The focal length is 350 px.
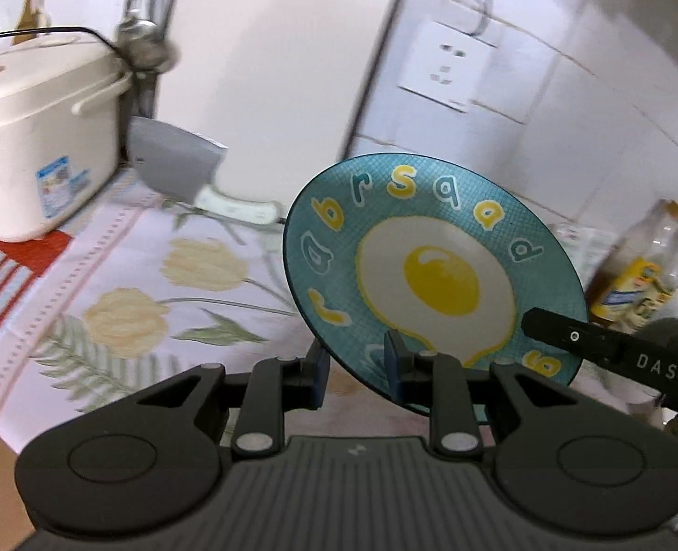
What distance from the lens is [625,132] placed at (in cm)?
32.0

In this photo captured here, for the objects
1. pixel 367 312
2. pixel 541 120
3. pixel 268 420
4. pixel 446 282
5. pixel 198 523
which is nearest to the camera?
pixel 198 523

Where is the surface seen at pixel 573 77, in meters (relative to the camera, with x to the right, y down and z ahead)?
(0.285, -0.239, 0.301)

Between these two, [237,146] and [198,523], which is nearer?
[198,523]

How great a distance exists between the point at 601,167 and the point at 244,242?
0.491 m

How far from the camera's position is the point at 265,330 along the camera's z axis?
1.107 ft

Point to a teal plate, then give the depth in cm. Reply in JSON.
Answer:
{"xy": [435, 275], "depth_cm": 20.0}

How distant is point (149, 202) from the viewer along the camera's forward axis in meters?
0.410

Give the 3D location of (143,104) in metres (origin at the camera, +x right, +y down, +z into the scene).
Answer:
(-0.273, -0.232, 0.383)

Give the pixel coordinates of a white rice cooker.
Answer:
[38, 144]

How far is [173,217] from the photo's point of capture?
403 millimetres

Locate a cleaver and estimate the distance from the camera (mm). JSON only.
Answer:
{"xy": [178, 167], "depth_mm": 413}

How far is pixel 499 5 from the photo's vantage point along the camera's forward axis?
10.66 inches

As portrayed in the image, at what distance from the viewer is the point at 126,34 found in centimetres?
28.0

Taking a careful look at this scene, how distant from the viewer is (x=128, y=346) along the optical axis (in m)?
0.280

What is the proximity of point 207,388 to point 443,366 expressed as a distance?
6.4 centimetres

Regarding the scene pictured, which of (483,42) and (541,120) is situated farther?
(541,120)

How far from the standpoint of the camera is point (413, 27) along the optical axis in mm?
312

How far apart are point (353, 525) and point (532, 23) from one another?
454 millimetres

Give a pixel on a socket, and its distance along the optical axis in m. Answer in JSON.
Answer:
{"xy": [449, 69], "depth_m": 0.335}

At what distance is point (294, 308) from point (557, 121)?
0.395m
